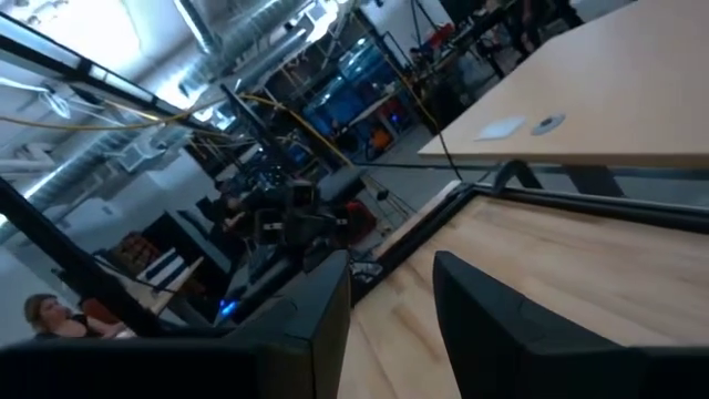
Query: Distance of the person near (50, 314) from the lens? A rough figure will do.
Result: 217 cm
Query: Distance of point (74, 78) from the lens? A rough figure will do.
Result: 204 cm
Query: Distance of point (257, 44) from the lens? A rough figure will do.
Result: 462 cm
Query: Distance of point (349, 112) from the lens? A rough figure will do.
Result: 518 cm
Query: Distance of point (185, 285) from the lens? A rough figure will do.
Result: 302 cm
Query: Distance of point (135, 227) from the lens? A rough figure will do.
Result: 438 cm
